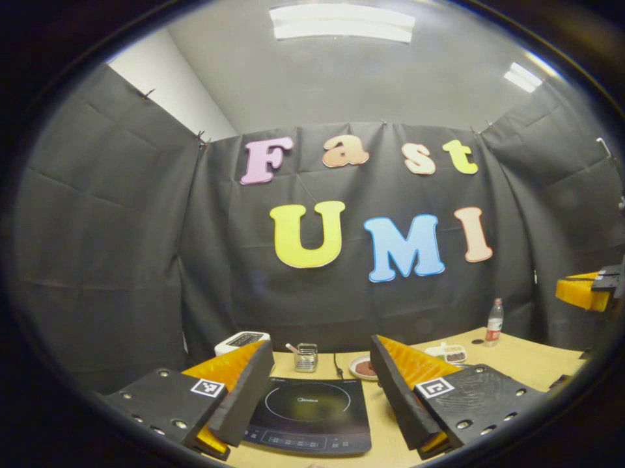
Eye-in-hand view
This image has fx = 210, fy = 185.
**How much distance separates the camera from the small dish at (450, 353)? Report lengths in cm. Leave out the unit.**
54.0

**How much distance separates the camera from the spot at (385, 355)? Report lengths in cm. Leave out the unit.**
10.7

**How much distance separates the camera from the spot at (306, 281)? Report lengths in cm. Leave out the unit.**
90.6

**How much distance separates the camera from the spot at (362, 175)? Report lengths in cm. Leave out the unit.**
103.3

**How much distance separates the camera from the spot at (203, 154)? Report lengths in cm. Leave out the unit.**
119.2

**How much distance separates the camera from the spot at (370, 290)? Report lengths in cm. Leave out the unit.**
86.8

